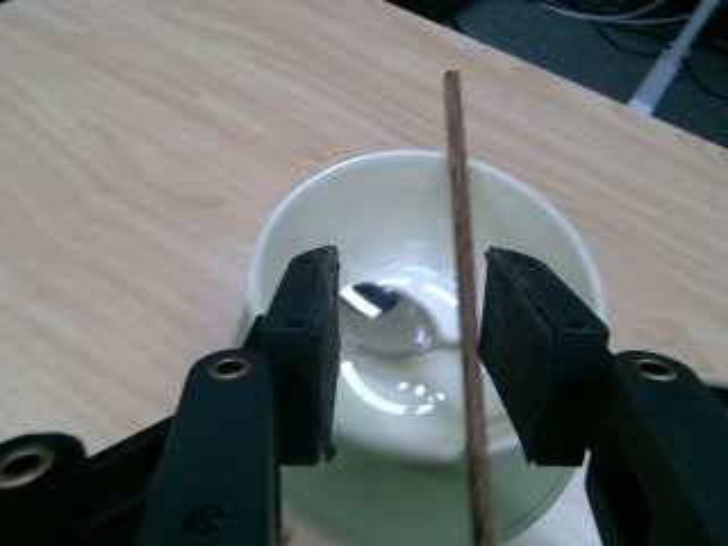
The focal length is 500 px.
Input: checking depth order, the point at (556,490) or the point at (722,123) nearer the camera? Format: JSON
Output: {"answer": "point at (556,490)"}
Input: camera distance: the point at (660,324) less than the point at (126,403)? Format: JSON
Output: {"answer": false}
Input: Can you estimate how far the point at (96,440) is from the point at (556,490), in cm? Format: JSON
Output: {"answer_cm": 18.6}
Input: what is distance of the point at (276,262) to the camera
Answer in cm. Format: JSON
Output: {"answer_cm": 17.9}
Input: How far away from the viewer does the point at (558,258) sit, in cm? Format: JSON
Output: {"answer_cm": 18.8}
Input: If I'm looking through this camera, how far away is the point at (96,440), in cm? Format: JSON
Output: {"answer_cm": 20.0}
